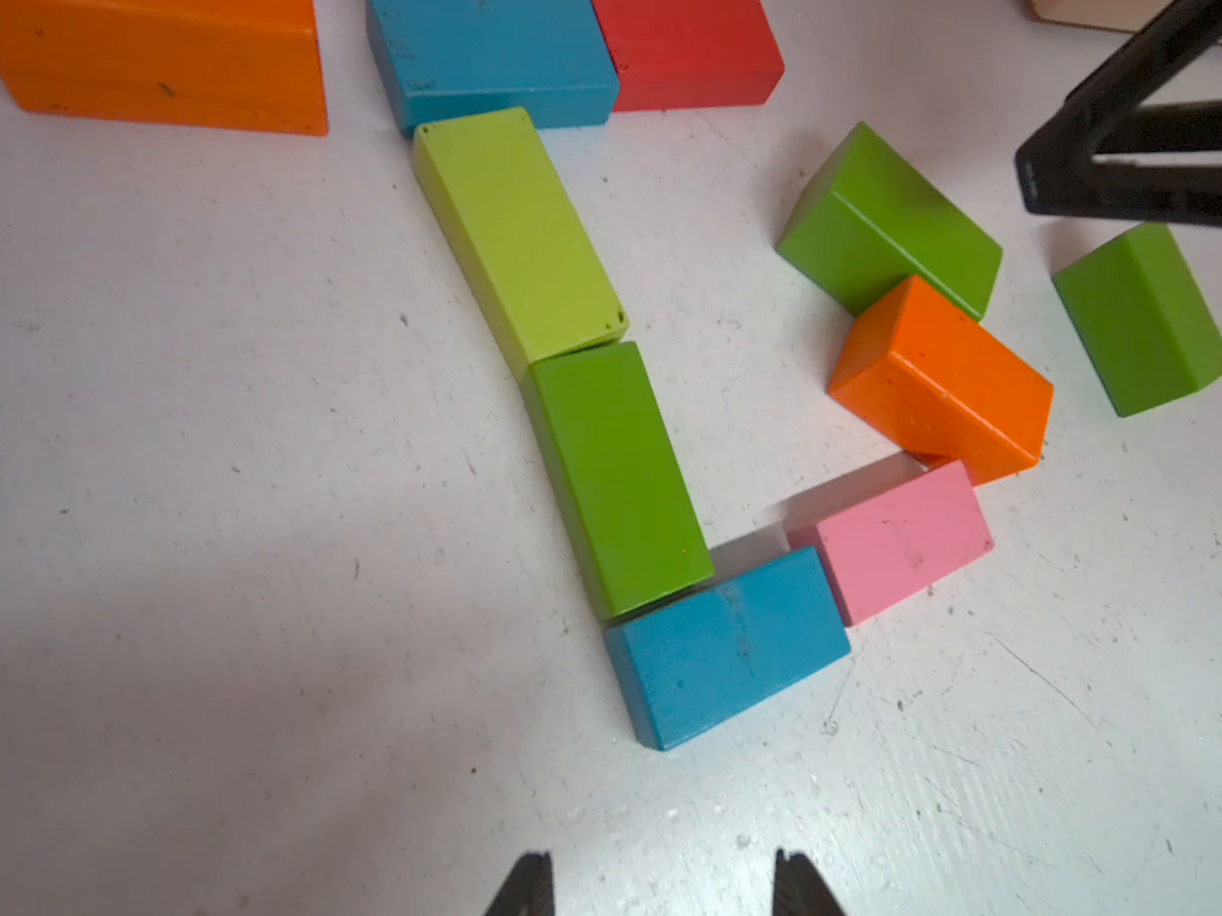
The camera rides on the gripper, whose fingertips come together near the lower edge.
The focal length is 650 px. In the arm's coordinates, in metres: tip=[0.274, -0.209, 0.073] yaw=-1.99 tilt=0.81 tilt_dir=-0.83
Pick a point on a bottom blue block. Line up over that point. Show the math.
Bottom blue block: pixel (702, 657)
Where the gripper would land: (556, 825)
Offset right in the image: about 0.031 m
Offset up in the image: about 0.036 m
Image right, in the arm's axes = (cos(yaw), sin(yaw)) = (cos(-1.99), sin(-1.99)) = (-0.407, -0.913)
Image up, in the arm's axes = (-sin(yaw), cos(yaw)) = (0.913, -0.407)
Move = offset right * image right + offset up * image up = 0.031 * (-0.407, -0.913) + 0.036 * (0.913, -0.407) = (0.020, -0.043) m
Goal = tip + move = (0.274, -0.209) + (0.020, -0.043) = (0.294, -0.252) m
Distance to move = sqrt(0.020^2 + (-0.043)^2) = 0.047 m
Already lined up (within 0.02 m)? 0.047 >= 0.02, so no
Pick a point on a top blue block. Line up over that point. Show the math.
Top blue block: pixel (477, 49)
Where the gripper would land: (556, 825)
Offset right in the image: about -0.032 m
Offset up in the image: about 0.175 m
Image right, in the arm's axes = (cos(yaw), sin(yaw)) = (cos(-1.99), sin(-1.99)) = (-0.407, -0.913)
Image up, in the arm's axes = (-sin(yaw), cos(yaw)) = (0.913, -0.407)
Move = offset right * image right + offset up * image up = -0.032 * (-0.407, -0.913) + 0.175 * (0.913, -0.407) = (0.173, -0.042) m
Goal = tip + move = (0.274, -0.209) + (0.173, -0.042) = (0.447, -0.251) m
Distance to move = sqrt(0.173^2 + (-0.042)^2) = 0.178 m
Already lined up (within 0.02 m)? 0.178 >= 0.02, so no
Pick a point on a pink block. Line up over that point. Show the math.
Pink block: pixel (915, 532)
Where the gripper would land: (556, 825)
Offset right in the image: about 0.099 m
Offset up in the image: about 0.070 m
Image right, in the arm's axes = (cos(yaw), sin(yaw)) = (cos(-1.99), sin(-1.99)) = (-0.407, -0.913)
Image up, in the arm's axes = (-sin(yaw), cos(yaw)) = (0.913, -0.407)
Move = offset right * image right + offset up * image up = 0.099 * (-0.407, -0.913) + 0.070 * (0.913, -0.407) = (0.024, -0.119) m
Goal = tip + move = (0.274, -0.209) + (0.024, -0.119) = (0.298, -0.328) m
Distance to move = sqrt(0.024^2 + (-0.119)^2) = 0.121 m
Already lined up (within 0.02 m)? 0.121 >= 0.02, so no
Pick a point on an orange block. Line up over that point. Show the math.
Orange block: pixel (124, 38)
Where the gripper would land: (556, 825)
Offset right in the image: about -0.098 m
Offset up in the image: about 0.144 m
Image right, in the arm's axes = (cos(yaw), sin(yaw)) = (cos(-1.99), sin(-1.99)) = (-0.407, -0.913)
Image up, in the arm's axes = (-sin(yaw), cos(yaw)) = (0.913, -0.407)
Move = offset right * image right + offset up * image up = -0.098 * (-0.407, -0.913) + 0.144 * (0.913, -0.407) = (0.171, 0.031) m
Goal = tip + move = (0.274, -0.209) + (0.171, 0.031) = (0.445, -0.178) m
Distance to move = sqrt(0.171^2 + 0.031^2) = 0.174 m
Already lined up (within 0.02 m)? 0.174 >= 0.02, so no
